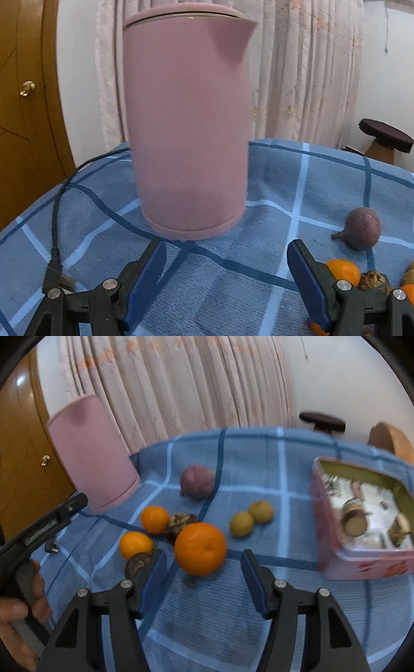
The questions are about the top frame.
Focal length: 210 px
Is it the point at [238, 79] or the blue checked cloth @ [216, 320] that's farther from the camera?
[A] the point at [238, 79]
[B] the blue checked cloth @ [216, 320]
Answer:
[A] the point at [238, 79]
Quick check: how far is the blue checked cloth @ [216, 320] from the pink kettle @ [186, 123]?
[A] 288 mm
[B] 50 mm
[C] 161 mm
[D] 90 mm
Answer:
[C] 161 mm
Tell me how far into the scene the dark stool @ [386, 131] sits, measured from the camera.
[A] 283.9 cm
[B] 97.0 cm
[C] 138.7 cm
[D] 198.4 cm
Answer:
[C] 138.7 cm
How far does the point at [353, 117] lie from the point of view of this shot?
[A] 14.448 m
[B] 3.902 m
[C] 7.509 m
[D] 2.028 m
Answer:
[D] 2.028 m
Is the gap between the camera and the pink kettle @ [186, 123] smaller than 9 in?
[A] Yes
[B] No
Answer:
[A] Yes
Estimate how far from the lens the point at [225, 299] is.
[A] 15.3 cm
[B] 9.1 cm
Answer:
[A] 15.3 cm
